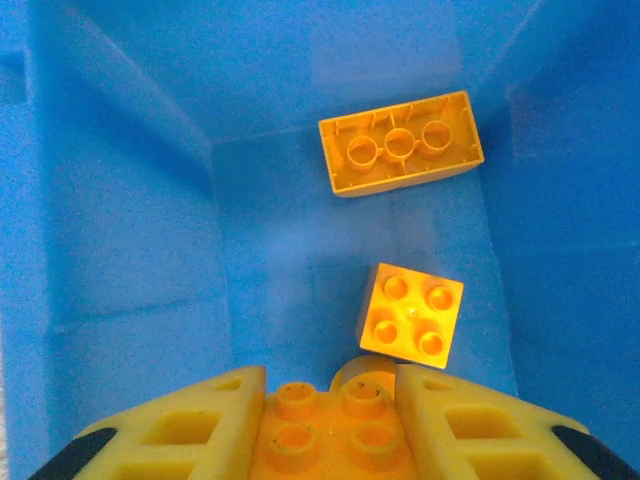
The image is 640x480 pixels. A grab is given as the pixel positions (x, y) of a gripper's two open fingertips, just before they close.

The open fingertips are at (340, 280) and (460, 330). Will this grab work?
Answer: Yes

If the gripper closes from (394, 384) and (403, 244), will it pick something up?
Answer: No

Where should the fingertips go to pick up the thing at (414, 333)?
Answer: [[339, 292], [462, 323]]

